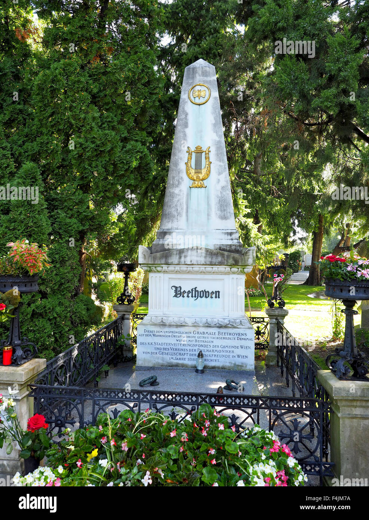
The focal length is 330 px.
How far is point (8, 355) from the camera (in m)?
3.756
